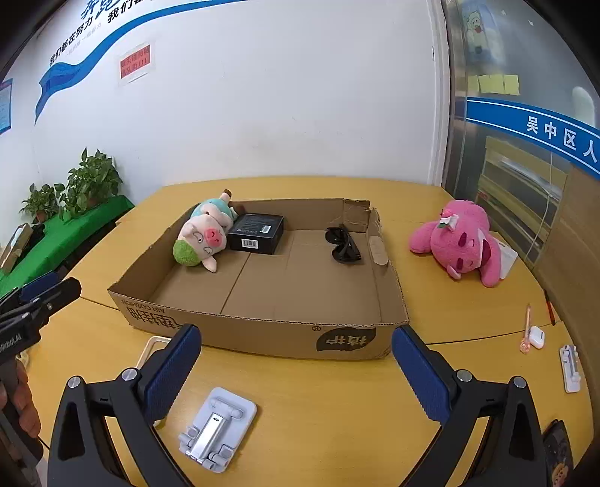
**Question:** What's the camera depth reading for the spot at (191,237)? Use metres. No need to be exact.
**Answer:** 0.41 m

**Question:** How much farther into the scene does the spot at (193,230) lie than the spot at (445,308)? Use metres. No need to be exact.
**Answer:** 0.06 m

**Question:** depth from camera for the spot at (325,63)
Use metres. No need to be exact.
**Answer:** 0.63 m

